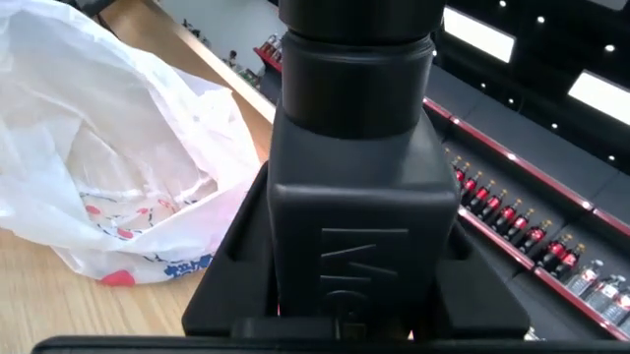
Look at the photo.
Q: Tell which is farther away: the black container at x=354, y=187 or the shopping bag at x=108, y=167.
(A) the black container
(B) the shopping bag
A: B
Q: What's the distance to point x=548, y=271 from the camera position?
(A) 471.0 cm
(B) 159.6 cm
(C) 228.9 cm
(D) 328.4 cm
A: B
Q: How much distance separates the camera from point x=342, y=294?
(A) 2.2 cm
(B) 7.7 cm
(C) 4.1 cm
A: B
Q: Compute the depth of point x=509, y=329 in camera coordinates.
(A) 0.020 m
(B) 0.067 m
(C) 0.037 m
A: B
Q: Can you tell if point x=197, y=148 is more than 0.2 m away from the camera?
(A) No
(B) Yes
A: B
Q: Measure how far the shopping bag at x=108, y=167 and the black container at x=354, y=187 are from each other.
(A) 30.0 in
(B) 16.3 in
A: B
